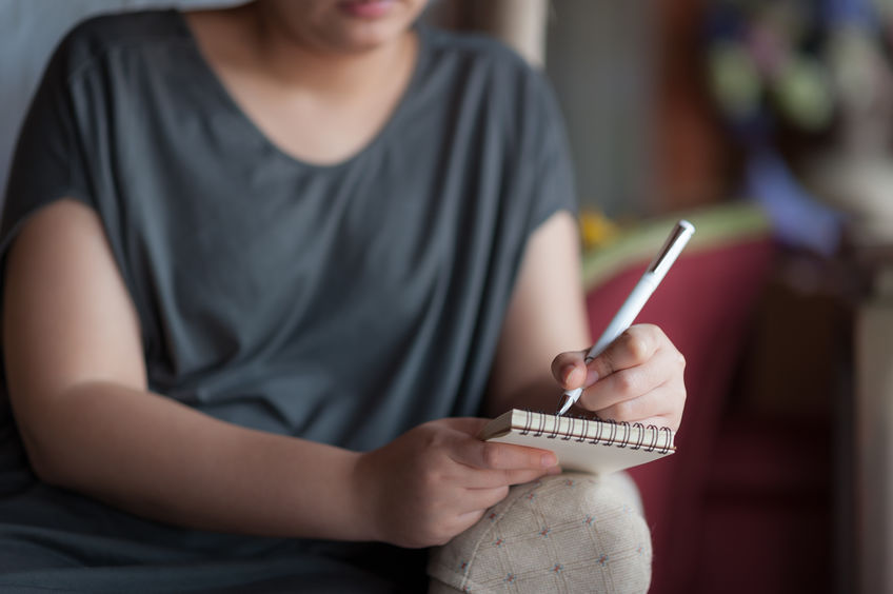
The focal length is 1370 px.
How long would the white pen at pixel (635,300) be if I held it up to a ruler? Roughly is fine. Tell me briefly. Answer: Looks like 0.14 m.
Could you estimate how far the small notepad at pixel (583,440) is from the camera? Roughly is fine. Tell me briefly. Answer: About 0.80 m from the camera.
Width across the white pen at pixel (635,300), please. Roughly is fine. Tell me briefly. Answer: Something like 0.01 m.
how long is the thing, the pen clip at pixel (671,248)
Roughly is fine. Tell me briefly. Answer: 0.04 m.
Tell me the distance from the viewpoint to the white pen at pixel (635,300). Roughly is fine. Tell me briefly. Answer: Maybe 0.83 m.
